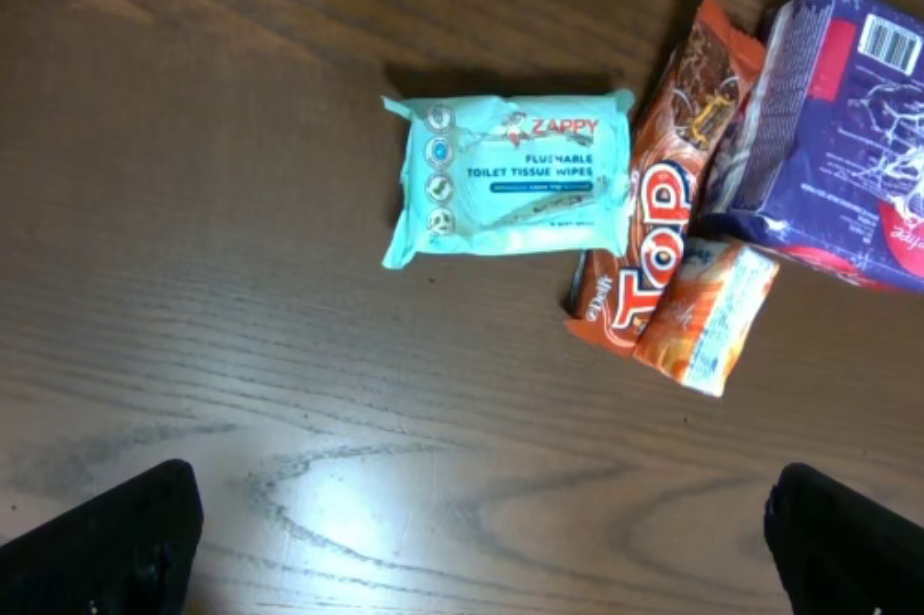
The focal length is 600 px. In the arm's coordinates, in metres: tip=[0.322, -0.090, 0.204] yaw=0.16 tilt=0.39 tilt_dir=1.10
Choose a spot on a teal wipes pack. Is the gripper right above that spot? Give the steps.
Teal wipes pack: at (515, 167)
Spot straight below the gripper: (381, 292)
Gap right in the picture ≈ 0.060 m
Gap up in the picture ≈ 0.061 m
Picture right, in the arm's axes = (cos(yaw), sin(yaw)) = (cos(0.16), sin(0.16)) = (0.987, 0.159)
Picture up, in the arm's axes = (-sin(yaw), cos(yaw)) = (-0.159, 0.987)
Move = gap right * picture right + gap up * picture up = 0.060 * (0.987, 0.159) + 0.061 * (-0.159, 0.987) = (0.050, 0.070) m
Target = tip + move = (0.322, -0.090) + (0.050, 0.070) = (0.372, -0.020) m
Distance to move = sqrt(0.050^2 + 0.070^2) = 0.086 m
Lined up (within 0.02 m)? 0.086 >= 0.02, so no
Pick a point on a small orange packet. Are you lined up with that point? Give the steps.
Small orange packet: at (689, 346)
Spot straight below the gripper: (381, 292)
Gap right in the picture ≈ 0.142 m
Gap up in the picture ≈ -0.022 m
Picture right, in the arm's axes = (cos(yaw), sin(yaw)) = (cos(0.16), sin(0.16)) = (0.987, 0.159)
Picture up, in the arm's axes = (-sin(yaw), cos(yaw)) = (-0.159, 0.987)
Move = gap right * picture right + gap up * picture up = 0.142 * (0.987, 0.159) + (-0.022) * (-0.159, 0.987) = (0.144, 0.001) m
Target = tip + move = (0.322, -0.090) + (0.144, 0.001) = (0.466, -0.089) m
Distance to move = sqrt(0.144^2 + 0.001^2) = 0.144 m
Lined up (within 0.02 m)? 0.144 >= 0.02, so no
